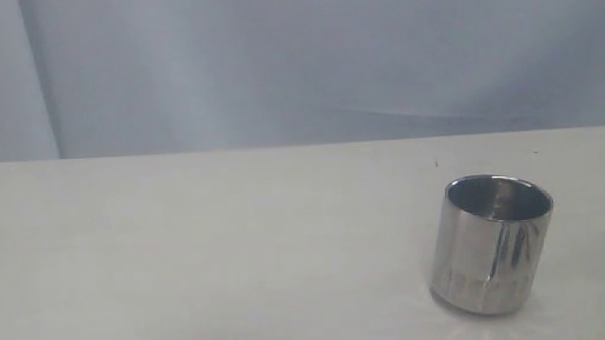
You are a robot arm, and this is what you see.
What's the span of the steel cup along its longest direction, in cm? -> Approximately 10.0 cm
